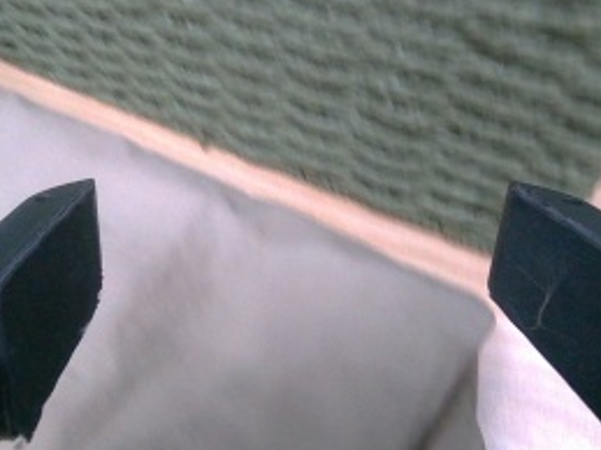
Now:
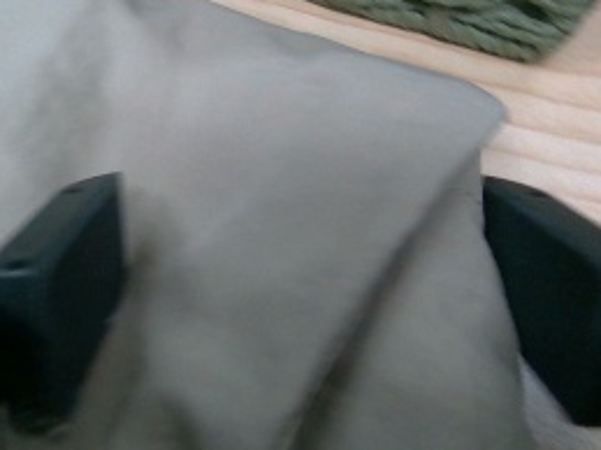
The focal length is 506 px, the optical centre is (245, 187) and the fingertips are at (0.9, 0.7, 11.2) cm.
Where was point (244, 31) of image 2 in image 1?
[309, 229]
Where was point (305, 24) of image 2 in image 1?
[352, 219]
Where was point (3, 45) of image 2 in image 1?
[146, 235]
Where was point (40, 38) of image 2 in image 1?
[168, 229]
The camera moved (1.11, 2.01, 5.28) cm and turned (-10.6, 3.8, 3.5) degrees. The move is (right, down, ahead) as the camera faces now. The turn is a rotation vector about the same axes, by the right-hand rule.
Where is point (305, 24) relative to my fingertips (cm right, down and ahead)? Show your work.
Match in image 1: (352, 219)
Lens distortion: small
Corrected for the turn = (352, 219) rotated by (10.6, -3.8, -3.5) degrees = (317, 120)
Parallax in y = 120 - 24 = 96 px
Pixels from centre = 120 - 187 = -67 px
Depth = (focal length × move down - pixels from centre × move ahead) / parallax = (506 × 2.01 - (-67) × 5.28) / 96 = (1017.06 - (-353.76)) / 96 = 1370.82 / 96 = 14.3 cm
Right of the camera = (x - centre x) × depth / focal length = (305 - 245) × 14.3 / 506 = 1.7 cm
Down from the camera = (y - centre y) × depth / focal length = (24 - 187) × 14.3 / 506 = -4.6 cm
Offset = (right, down, depth) - fingertips = (1.7, -4.6, 14.3) - (0.9, 0.7, 11.2) = (0.8, -5.3, 3.1) cm
Between the fingers? no
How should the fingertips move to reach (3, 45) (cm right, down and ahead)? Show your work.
Match in image 1: (146, 235)
Lens distortion: small
Corrected for the turn = (146, 235) rotated by (10.6, -3.8, -3.5) degrees = (111, 148)
Parallax in x = 111 - 3 = 108 px
Pixels from centre = 111 - 245 = -134 px
Depth = (focal length × move right - pixels from centre × move ahead) / parallax = (506 × 1.11 - (-134) × 5.28) / 108 = (561.66 - (-707.52)) / 108 = 1269.18 / 108 = 11.8 cm
Right of the camera = (x - centre x) × depth / focal length = (3 - 245) × 11.8 / 506 = -5.6 cm
Down from the camera = (y - centre y) × depth / focal length = (45 - 187) × 11.8 / 506 = -3.3 cm
Offset = (right, down, depth) - fingertips = (-5.6, -3.3, 11.8) - (0.9, 0.7, 11.2) = (-6.5, -4.0, 0.6) cm
Between the fingers? no
